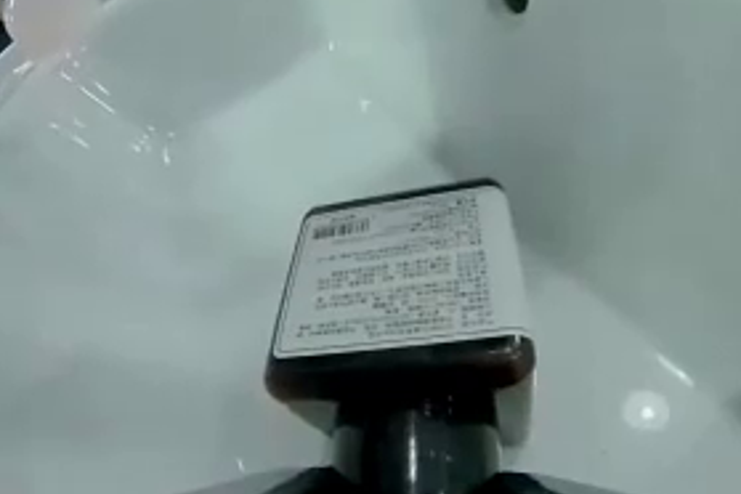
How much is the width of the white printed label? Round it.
6 cm

